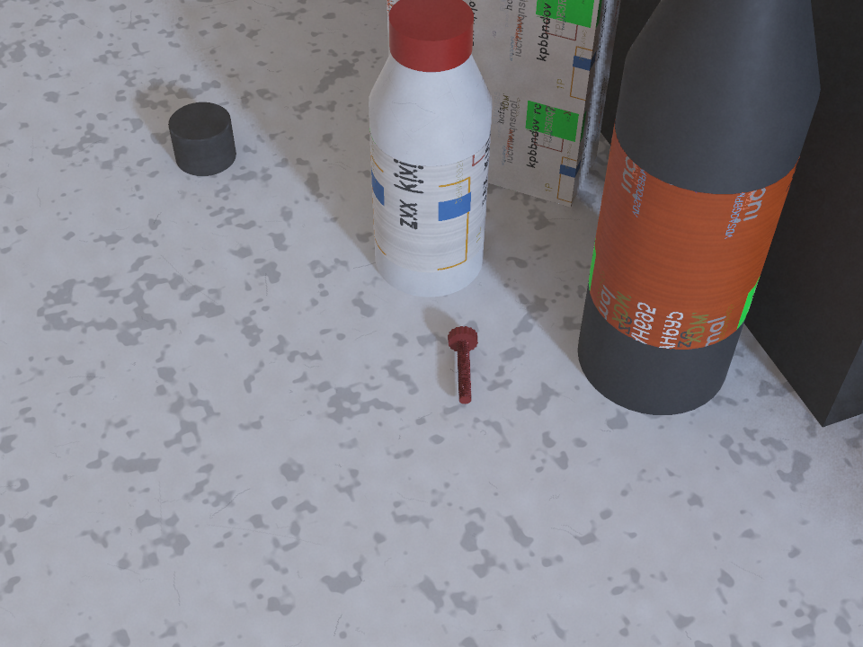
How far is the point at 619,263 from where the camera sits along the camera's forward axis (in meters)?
0.39

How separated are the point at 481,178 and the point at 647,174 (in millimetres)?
98

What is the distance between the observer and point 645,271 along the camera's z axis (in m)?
0.38

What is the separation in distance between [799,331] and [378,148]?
0.572ft

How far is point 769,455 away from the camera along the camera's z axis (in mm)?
423

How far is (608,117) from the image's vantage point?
0.53 meters

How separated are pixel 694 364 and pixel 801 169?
7.9cm

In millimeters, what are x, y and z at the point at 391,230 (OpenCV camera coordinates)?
(-16, -37, 452)

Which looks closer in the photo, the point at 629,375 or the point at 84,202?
the point at 629,375

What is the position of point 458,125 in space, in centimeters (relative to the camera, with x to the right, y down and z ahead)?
(1.0, -7.2, 41.0)

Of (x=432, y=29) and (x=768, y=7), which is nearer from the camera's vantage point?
(x=768, y=7)

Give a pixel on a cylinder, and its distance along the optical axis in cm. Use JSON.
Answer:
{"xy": [202, 138], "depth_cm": 50.6}

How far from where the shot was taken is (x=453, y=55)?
394 millimetres

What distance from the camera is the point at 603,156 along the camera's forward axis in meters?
0.53

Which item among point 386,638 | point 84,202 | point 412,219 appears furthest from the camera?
point 84,202

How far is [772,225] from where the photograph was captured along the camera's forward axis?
37.2cm

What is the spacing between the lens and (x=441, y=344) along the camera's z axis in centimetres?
45.7

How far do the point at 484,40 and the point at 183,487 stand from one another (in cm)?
21.5
